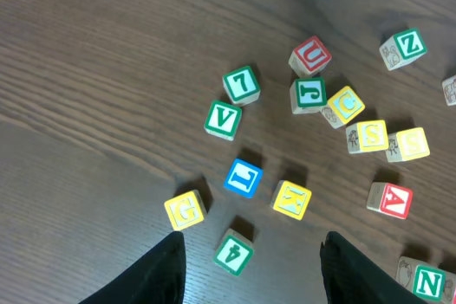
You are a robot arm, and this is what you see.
Input: Is the strip of image to the left of the red-faced cube at pixel (389,200) wider than the strip to its right?
Output: yes
Input: Is the right half of the image free of the red-faced cube at pixel (389,200)?
Output: no
Input: Viewing the camera frame correctly, on which side of the gripper is the yellow cube at pixel (185,208), right or left?
Output: left
